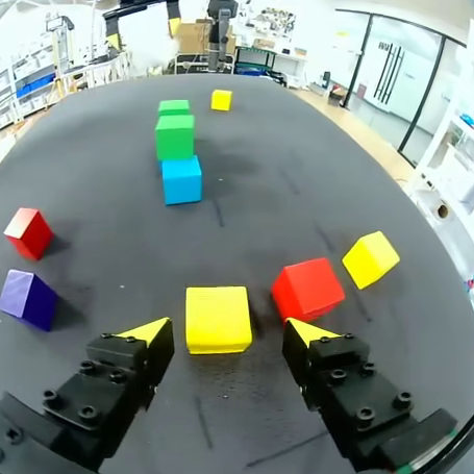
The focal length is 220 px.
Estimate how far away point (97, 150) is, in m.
0.22
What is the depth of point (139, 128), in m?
0.26
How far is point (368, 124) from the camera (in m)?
3.20
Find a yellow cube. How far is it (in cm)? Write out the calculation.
Position in the image: (218, 319)
Edge pixels: (185, 320), (250, 320)
Apparent size = 250 − 185 = 65 px
True size ≈ 3.1 cm
Depth = focal length × true size ÷ apparent size = 220 × 3.1 ÷ 65 = 10.5 cm
